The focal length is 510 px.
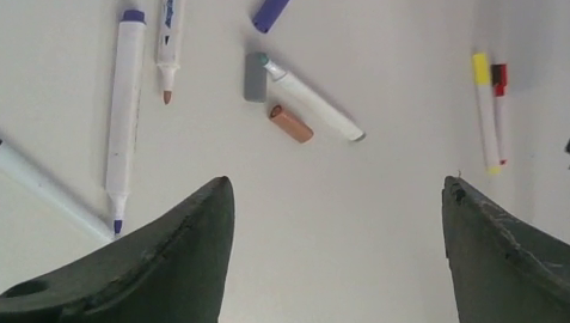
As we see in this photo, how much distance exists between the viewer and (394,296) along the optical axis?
41.7cm

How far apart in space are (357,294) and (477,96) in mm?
234

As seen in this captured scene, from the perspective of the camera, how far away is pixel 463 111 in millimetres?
473

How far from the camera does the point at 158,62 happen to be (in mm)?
279

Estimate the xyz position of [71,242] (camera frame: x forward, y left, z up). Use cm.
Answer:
(26.0, 10.0, -3.8)

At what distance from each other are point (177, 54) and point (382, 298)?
0.249m

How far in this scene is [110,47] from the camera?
26.5cm

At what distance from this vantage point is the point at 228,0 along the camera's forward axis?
306 mm

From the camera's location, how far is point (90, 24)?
0.259 m

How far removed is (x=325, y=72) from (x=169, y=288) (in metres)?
0.280

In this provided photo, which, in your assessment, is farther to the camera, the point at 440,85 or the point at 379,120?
the point at 440,85

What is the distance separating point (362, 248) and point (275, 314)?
0.088 m

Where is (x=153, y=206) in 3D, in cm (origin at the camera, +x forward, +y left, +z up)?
(28.5, 6.9, -2.3)

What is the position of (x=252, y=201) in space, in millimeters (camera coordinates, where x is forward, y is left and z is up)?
(324, 19, -24)

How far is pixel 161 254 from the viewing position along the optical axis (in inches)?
3.71

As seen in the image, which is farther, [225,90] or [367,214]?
[367,214]

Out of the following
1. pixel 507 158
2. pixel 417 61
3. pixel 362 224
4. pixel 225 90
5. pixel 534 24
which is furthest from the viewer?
pixel 534 24

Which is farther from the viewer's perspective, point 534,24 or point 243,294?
point 534,24

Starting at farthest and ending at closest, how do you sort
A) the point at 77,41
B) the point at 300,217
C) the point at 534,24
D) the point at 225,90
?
the point at 534,24
the point at 300,217
the point at 225,90
the point at 77,41

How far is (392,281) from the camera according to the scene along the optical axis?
1.357 feet

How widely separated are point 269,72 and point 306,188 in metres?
0.083

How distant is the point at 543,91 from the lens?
58.4 centimetres
